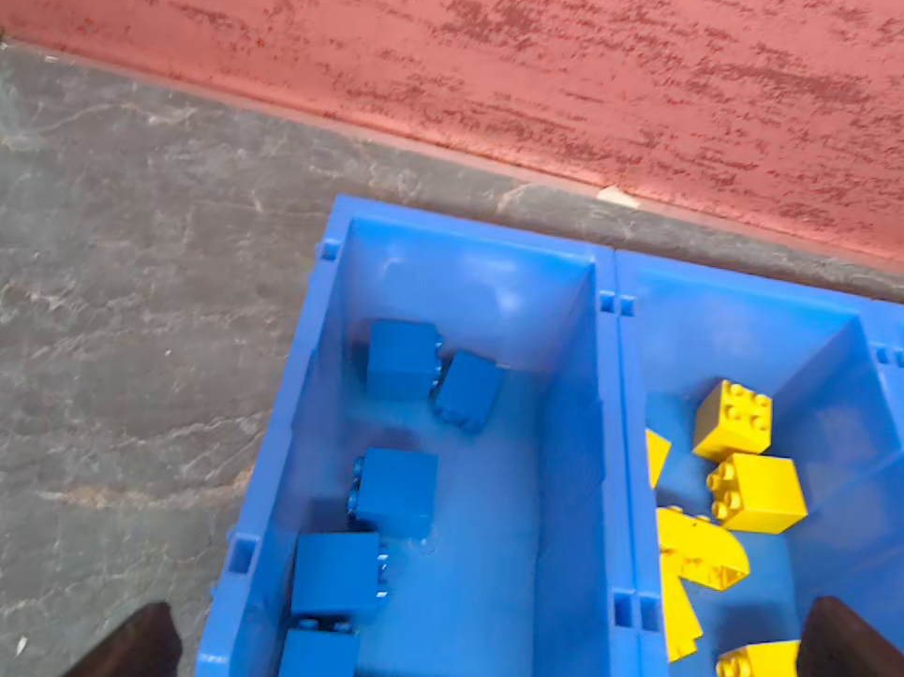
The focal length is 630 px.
Prompt: If the gripper stays where it is, which is farther from its fingertips, the yellow brick @ 734,410 or the blue lego @ 397,477?
Response: the yellow brick

Prompt: To reach the smooth-sided blue plastic brick @ 472,379, which way would the yellow brick @ 734,410 need to slide across the image, right or left?
Response: left

Prompt: do the fingertips undershoot the smooth-sided blue plastic brick @ 472,379 when the gripper goes 13 cm forward? (yes/no)
Response: yes

